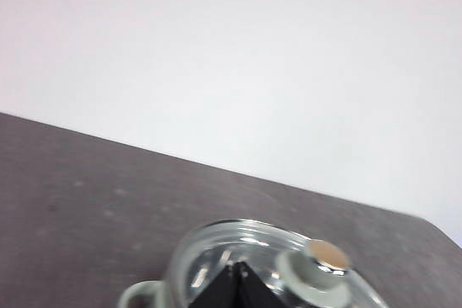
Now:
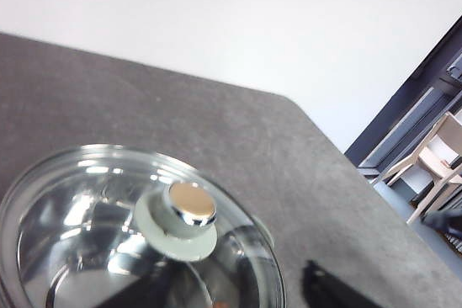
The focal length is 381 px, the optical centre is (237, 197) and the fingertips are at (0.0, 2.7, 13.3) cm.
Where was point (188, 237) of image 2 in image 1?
[323, 288]
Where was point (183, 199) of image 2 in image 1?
[321, 252]
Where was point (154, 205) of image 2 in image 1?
[295, 259]
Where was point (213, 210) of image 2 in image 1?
[346, 267]
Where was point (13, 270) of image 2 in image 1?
[184, 294]
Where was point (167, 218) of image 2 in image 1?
[306, 267]
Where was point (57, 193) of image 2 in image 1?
[216, 252]
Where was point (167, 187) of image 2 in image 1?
[308, 242]
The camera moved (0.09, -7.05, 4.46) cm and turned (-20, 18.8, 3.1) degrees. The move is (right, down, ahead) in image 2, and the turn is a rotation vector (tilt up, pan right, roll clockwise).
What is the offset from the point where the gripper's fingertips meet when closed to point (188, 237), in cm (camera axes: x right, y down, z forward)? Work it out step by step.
Same point in image 1: (323, 288)
Lens distortion: small
Without the rotation = (323, 288) rotated by (20, -18.8, -3.1) degrees = (196, 150)
Shift in y = 150 − 237 = -87 px
Pixels from centre = 150 − 197 = -47 px
Depth = (focal length × move down − pixels from centre × move ahead) ÷ shift = (381 × (-7.05) − (-47) × 4.46) ÷ (-87) = (-2686.05 − (-209.62)) ÷ (-87) = -2476.43 ÷ (-87) = 28.5 cm
Right of the camera = (x − centre x) × depth ÷ focal length = (188 − 237) × 28.5 ÷ 381 = -3.7 cm
Down from the camera = (y − centre y) × depth ÷ focal length = (237 − 197) × 28.5 ÷ 381 = 3.0 cm
From the fingertips = (right, down, depth) − fingertips = (-3.7, 3.0, 28.5) − (0.0, 2.7, 13.3) = (-3.7, 0.3, 15.2) cm
Is that point where the fingertips would close? no
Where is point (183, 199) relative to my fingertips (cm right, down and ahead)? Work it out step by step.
Same point in image 1: (321, 252)
Lens distortion: small
Without the rotation = (321, 252) rotated by (20, -18.8, -3.1) degrees = (193, 115)
Shift in y = 115 − 199 = -84 px
Pixels from centre = 115 − 197 = -82 px
Depth = (focal length × move down − pixels from centre × move ahead) ÷ shift = (381 × (-7.05) − (-82) × 4.46) ÷ (-84) = (-2686.05 − (-365.72)) ÷ (-84) = -2320.33 ÷ (-84) = 27.6 cm
Right of the camera = (x − centre x) × depth ÷ focal length = (183 − 237) × 27.6 ÷ 381 = -3.9 cm
Down from the camera = (y − centre y) × depth ÷ focal length = (199 − 197) × 27.6 ÷ 381 = 0.1 cm
From the fingertips = (right, down, depth) − fingertips = (-3.9, 0.1, 27.6) − (0.0, 2.7, 13.3) = (-3.9, -2.6, 14.3) cm
Is that point where the fingertips would close? no
